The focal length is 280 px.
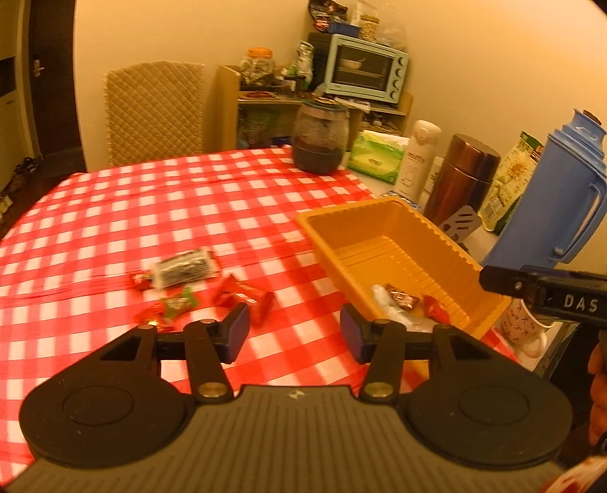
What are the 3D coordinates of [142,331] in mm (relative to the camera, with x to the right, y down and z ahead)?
(-55, 33, 87)

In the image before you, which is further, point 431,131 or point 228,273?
point 431,131

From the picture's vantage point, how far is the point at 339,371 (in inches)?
10.95

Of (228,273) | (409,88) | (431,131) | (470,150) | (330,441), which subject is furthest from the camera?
(409,88)

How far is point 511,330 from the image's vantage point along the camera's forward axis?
1.024 feet

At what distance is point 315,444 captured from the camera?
4.3 cm

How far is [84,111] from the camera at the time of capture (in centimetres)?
96.1

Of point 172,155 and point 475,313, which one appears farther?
point 172,155

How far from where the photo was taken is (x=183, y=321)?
0.977 feet

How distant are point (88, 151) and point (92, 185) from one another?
2.982 feet

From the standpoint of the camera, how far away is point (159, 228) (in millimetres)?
414

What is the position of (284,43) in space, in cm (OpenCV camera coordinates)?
(-5.7, -96.8, 116.1)

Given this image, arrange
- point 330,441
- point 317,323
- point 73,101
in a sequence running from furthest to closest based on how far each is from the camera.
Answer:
point 73,101, point 317,323, point 330,441

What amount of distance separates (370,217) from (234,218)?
8.73 inches

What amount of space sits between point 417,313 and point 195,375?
0.346 meters

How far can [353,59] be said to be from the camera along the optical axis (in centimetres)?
109.3

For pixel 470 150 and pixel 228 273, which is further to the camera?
pixel 470 150

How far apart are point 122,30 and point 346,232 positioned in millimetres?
1308

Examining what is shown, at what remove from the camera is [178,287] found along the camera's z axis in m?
0.332

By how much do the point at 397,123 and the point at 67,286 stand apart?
4.935 ft

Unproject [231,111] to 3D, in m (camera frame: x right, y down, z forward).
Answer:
(-0.254, -0.501, 1.016)

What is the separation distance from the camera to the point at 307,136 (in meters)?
0.573

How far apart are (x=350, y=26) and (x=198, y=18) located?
2.238 feet
